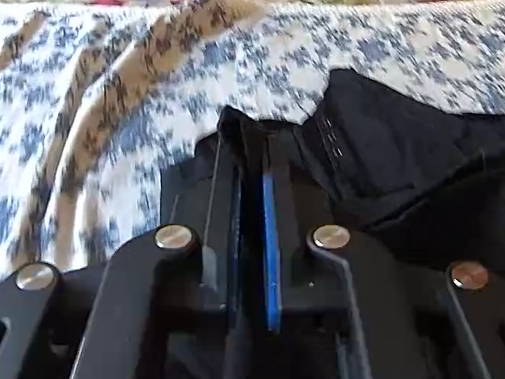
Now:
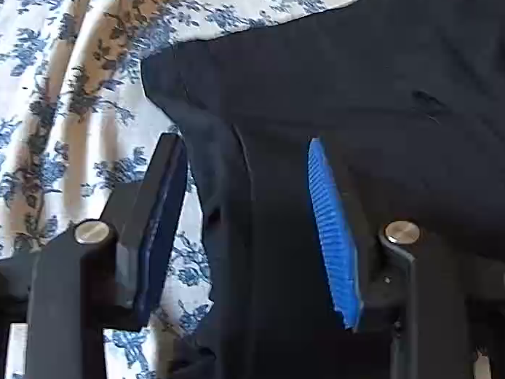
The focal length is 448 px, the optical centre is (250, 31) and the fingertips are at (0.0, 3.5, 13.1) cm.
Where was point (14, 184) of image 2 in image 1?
[18, 247]
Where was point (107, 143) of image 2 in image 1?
[89, 216]
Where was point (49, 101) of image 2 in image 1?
[46, 184]
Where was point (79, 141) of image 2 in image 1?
[68, 214]
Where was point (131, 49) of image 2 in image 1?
[114, 138]
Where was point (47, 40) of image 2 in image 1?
[47, 133]
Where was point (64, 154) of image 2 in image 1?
[56, 225]
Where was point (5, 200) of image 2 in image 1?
[11, 259]
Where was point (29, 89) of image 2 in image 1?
[31, 174]
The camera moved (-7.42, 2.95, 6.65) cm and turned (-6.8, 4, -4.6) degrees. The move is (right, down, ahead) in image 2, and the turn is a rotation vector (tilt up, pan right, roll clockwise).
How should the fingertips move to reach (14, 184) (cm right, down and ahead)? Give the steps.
Same point in image 1: (18, 247)
Lens distortion: too large to triangulate
Depth by eye ≈ 21.1 cm
Right of the camera ≈ -13.0 cm
Down from the camera ≈ 8.4 cm
Offset = (right, down, depth) - fingertips = (-13.0, 8.4, 21.1) - (0.0, 3.5, 13.1) = (-13.0, 4.9, 8.0) cm
Between the fingers? no
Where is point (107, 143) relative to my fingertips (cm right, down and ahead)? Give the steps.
Same point in image 1: (89, 216)
Lens distortion: too large to triangulate
Depth by eye ≈ 26.2 cm
Right of the camera ≈ -8.9 cm
Down from the camera ≈ 6.9 cm
Offset = (right, down, depth) - fingertips = (-8.9, 6.9, 26.2) - (0.0, 3.5, 13.1) = (-8.9, 3.4, 13.1) cm
Between the fingers? no
